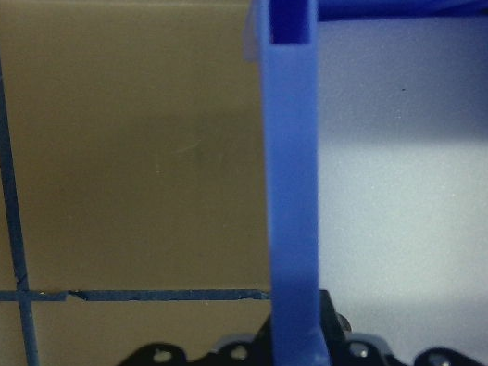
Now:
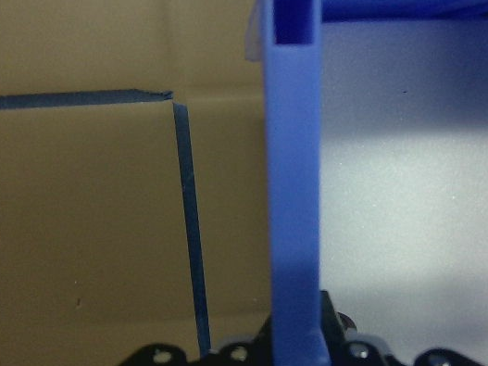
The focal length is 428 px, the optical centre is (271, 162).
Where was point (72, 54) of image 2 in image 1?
out of view
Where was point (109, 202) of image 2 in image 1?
out of view
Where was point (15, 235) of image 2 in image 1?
out of view
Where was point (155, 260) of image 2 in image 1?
out of view
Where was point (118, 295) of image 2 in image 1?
out of view
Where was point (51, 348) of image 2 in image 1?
out of view
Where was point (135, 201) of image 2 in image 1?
out of view
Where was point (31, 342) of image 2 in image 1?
out of view
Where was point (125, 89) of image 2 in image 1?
out of view
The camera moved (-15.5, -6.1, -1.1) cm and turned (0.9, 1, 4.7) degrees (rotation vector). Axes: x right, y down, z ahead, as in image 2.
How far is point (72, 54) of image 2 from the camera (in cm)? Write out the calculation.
Match in image 1: out of view, so can't triangulate
Estimated depth ≈ 29.9 cm
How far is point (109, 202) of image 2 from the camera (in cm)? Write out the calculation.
Match in image 1: out of view, so can't triangulate
Estimated depth ≈ 32.2 cm
